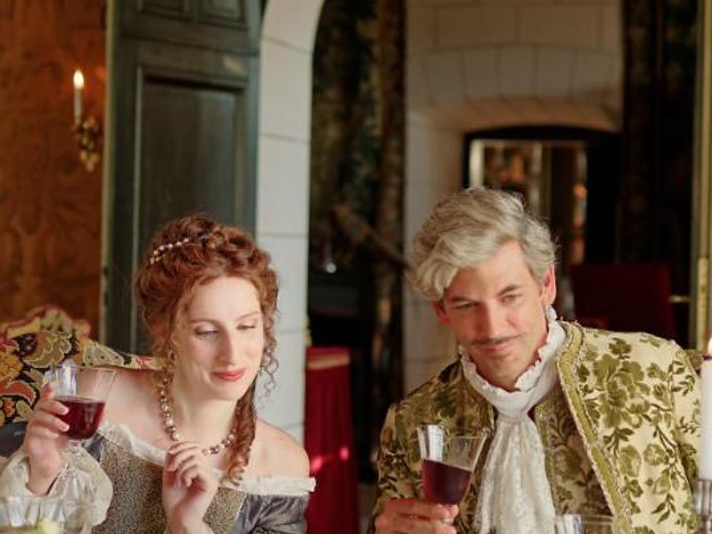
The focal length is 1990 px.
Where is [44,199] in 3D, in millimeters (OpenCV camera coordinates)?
(-1162, -250, 7375)

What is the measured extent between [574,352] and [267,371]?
51 centimetres

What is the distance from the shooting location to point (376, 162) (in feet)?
37.5

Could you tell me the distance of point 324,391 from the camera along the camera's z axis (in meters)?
7.70

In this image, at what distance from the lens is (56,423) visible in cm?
261

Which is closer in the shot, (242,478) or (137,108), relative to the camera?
(242,478)

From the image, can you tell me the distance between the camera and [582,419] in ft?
9.95

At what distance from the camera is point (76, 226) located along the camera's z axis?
7.35m

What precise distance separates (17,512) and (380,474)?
821 mm

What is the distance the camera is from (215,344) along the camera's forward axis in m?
2.96

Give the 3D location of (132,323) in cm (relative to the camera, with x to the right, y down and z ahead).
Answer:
(-72, 18, 637)

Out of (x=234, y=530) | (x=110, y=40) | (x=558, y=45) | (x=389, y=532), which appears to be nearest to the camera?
(x=389, y=532)

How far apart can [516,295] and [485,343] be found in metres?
0.09

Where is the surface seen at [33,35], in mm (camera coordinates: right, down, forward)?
(-1203, -866, 7369)

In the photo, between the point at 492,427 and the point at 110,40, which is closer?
the point at 492,427

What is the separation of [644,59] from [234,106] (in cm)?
436

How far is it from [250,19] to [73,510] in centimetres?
453

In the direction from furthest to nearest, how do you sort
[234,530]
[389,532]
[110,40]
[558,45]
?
1. [558,45]
2. [110,40]
3. [234,530]
4. [389,532]

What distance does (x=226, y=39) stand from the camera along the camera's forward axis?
6914 mm

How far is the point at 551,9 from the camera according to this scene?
11.0 metres

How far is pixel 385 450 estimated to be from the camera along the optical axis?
10.3 feet

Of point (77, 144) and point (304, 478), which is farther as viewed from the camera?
point (77, 144)

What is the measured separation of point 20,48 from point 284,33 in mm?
1004
